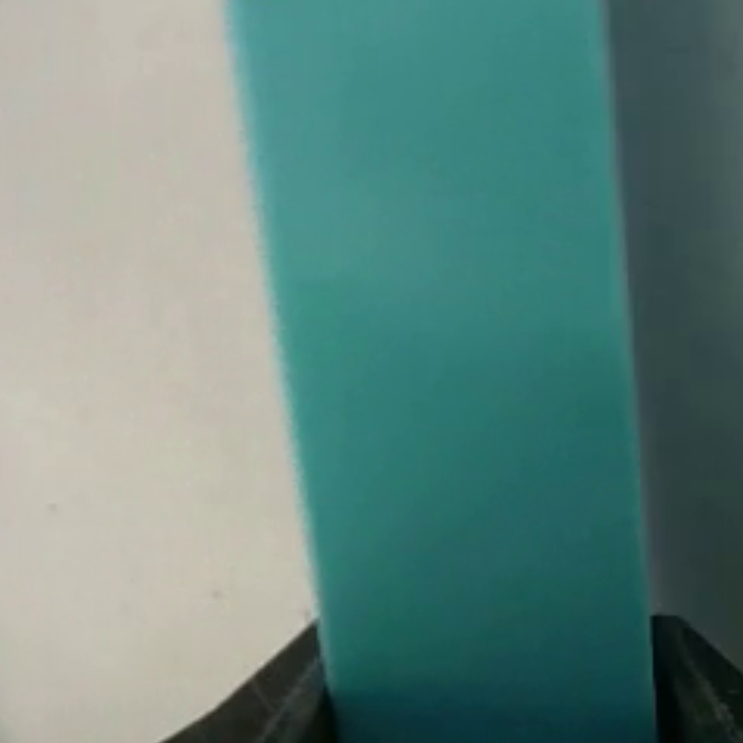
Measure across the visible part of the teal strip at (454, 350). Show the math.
Physical span ≈ 3.0 cm
Endpoints: (283, 364), (630, 337)
Apparent span = √((630 - 283)² + (364 - 337)²) = 348 px
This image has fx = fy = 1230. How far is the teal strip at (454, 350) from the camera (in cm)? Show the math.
Depth = focal length × physical span / apparent span = 1230 × 3.0 / 348 = 10.6 cm
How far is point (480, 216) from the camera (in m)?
0.10
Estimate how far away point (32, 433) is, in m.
0.32
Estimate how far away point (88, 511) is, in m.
0.31
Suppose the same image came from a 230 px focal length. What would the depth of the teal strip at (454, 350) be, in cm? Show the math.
Depth = focal length × physical span / apparent span = 230 × 3.0 / 348 = 2.0 cm
